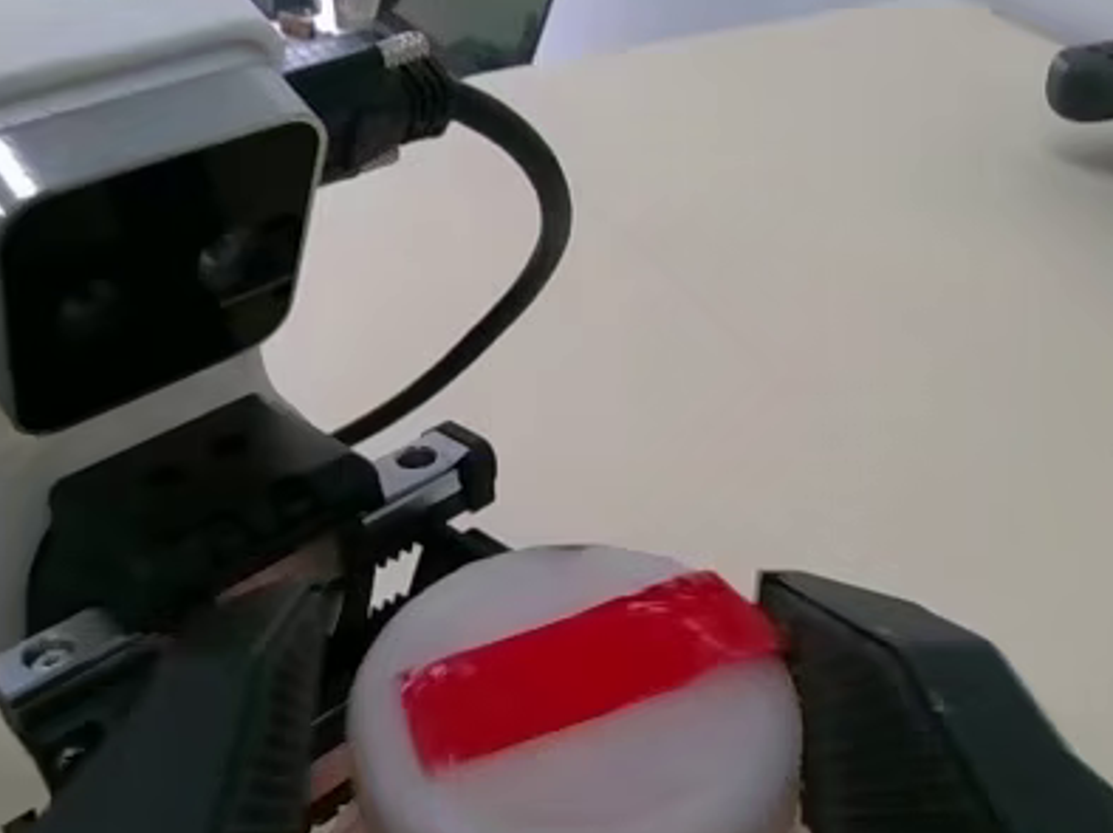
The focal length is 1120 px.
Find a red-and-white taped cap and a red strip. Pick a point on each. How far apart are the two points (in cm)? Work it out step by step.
Red-and-white taped cap: pixel (574, 718), depth ≈ 9.4 cm
Red strip: pixel (498, 696), depth ≈ 9.6 cm
Gap in the image plane ≈ 0.6 cm
Depth gap = 9.6 − 9.4 = 0.2 cm
Total distance = √(gap in the image plane² + depth gap²) = √(0.6² + 0.2²) = 0.6 cm
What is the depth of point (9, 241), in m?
0.109
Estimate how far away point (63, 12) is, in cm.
11.5
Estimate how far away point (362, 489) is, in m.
0.153
